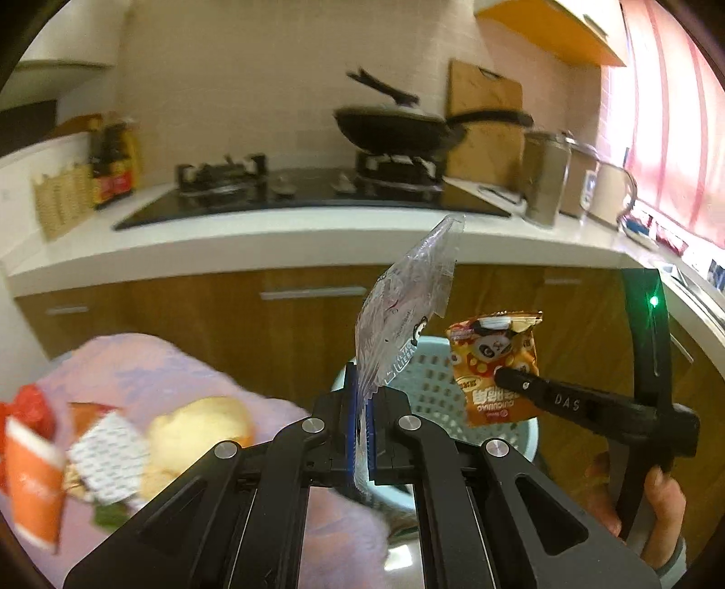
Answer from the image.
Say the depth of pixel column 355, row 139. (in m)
about 0.545m
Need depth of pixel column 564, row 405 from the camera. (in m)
about 0.116m
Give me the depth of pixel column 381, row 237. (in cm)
about 34.8cm
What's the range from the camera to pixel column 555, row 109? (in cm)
about 76.4cm
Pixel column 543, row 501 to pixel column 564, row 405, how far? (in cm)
about 10.1cm
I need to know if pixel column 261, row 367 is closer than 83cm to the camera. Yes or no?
yes
